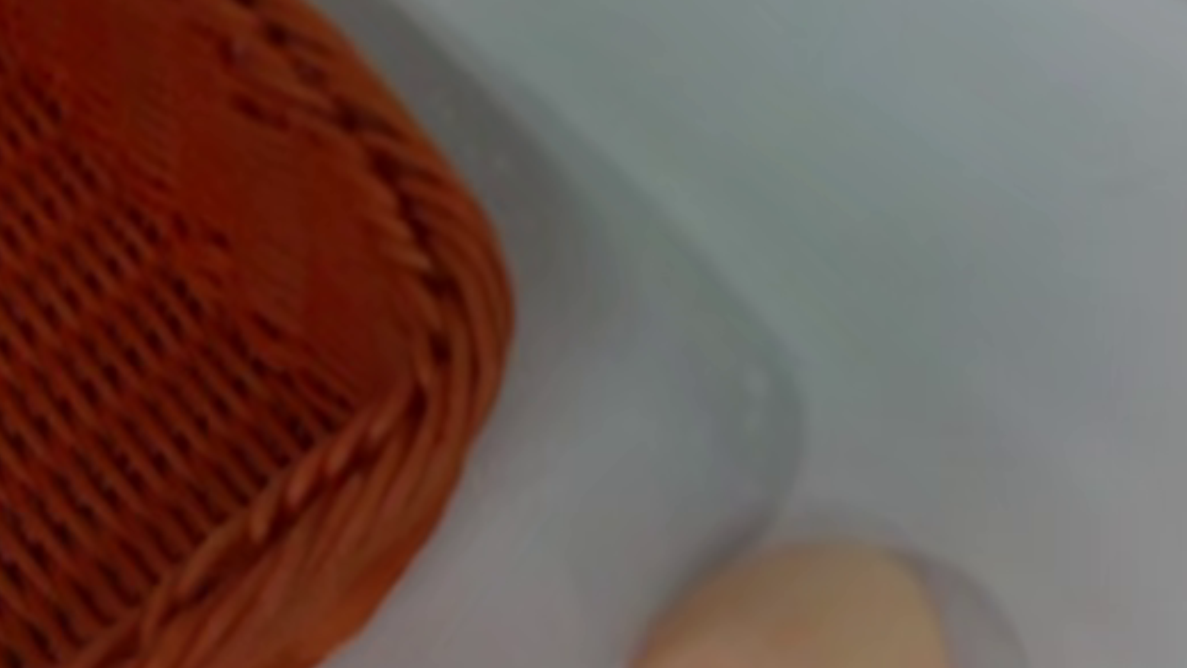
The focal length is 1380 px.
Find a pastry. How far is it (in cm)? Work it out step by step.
Location: (797, 657)
Opposite edges: (648, 637), (943, 637)
Size in pixels = 943 - 648 = 295 px
Actual size: about 5.4 cm
Depth = focal length * actual size / size in pixels = 1380 * 5.4 / 295 = 25.3 cm
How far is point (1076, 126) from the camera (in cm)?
30.1
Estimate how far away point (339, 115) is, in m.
0.228
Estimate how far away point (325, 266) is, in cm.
25.9
